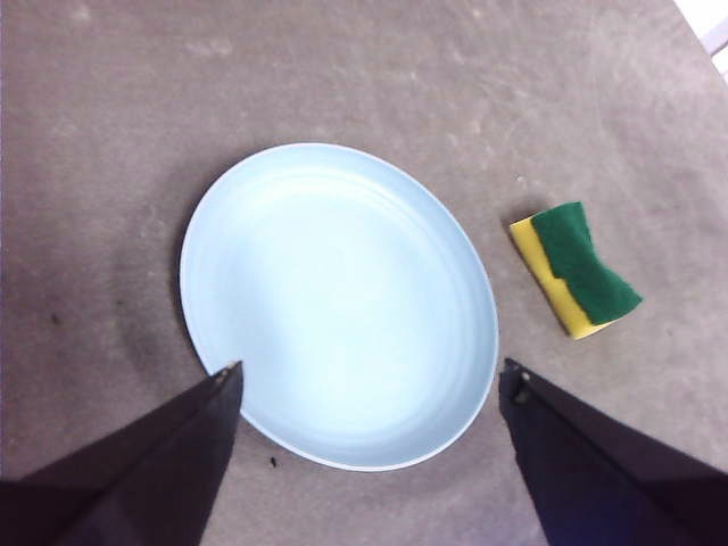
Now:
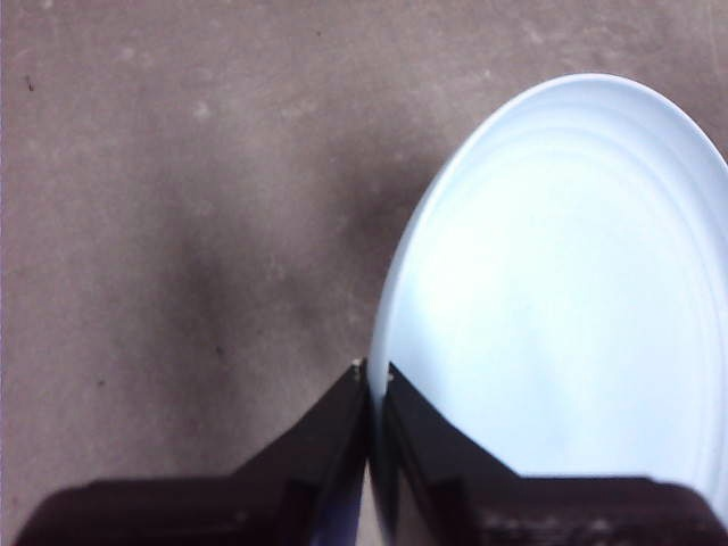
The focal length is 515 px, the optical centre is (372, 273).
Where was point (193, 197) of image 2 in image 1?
[51, 110]
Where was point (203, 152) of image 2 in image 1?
[74, 61]
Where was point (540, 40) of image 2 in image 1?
[461, 61]
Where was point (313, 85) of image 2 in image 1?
[229, 28]
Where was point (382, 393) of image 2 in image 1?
on the gripper
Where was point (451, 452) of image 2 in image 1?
on the gripper
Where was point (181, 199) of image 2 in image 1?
[32, 108]
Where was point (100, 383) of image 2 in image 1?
out of view
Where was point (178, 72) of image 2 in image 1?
out of view
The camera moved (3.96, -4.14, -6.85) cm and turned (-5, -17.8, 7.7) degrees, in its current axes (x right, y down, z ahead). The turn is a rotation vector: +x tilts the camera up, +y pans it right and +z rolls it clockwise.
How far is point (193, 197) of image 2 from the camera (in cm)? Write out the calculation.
Same point in image 1: (51, 110)
Lens distortion: small
Corrected for the turn = (51, 110) rotated by (5, 17.8, -7.7) degrees = (218, 115)
Parallax in y = 115 − 197 = -82 px
Pixels from centre = 115 − 273 = -158 px
Depth = (focal length × move down − pixels from centre × move ahead) ÷ parallax = (515 × (-4.14) − (-158) × (-6.85)) ÷ (-82) = (-2132.1 − 1082.3) ÷ (-82) = -3214.4 ÷ (-82) = 39.2 cm
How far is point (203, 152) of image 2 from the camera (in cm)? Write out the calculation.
Same point in image 1: (74, 61)
Lens distortion: small
Corrected for the turn = (74, 61) rotated by (5, 17.8, -7.7) degrees = (228, 65)
Parallax in y = 65 − 152 = -87 px
Pixels from centre = 65 − 273 = -208 px
Depth = (focal length × move down − pixels from centre × move ahead) ÷ parallax = (515 × (-4.14) − (-208) × (-6.85)) ÷ (-87) = (-2132.1 − 1424.8) ÷ (-87) = -3556.9 ÷ (-87) = 40.9 cm
